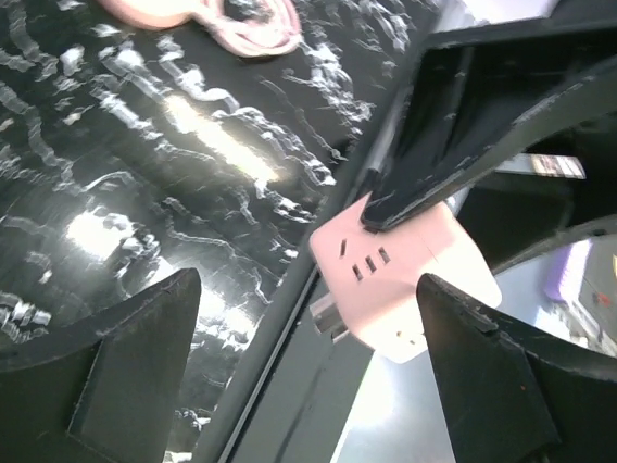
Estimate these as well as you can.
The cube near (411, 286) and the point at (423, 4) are 24.9 inches apart.
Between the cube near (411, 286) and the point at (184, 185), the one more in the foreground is the cube near (411, 286).
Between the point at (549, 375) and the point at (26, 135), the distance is 15.8 inches.
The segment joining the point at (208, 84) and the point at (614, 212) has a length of 14.9 inches.
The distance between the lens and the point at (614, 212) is 7.2 inches.
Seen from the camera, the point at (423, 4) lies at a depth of 25.5 inches.
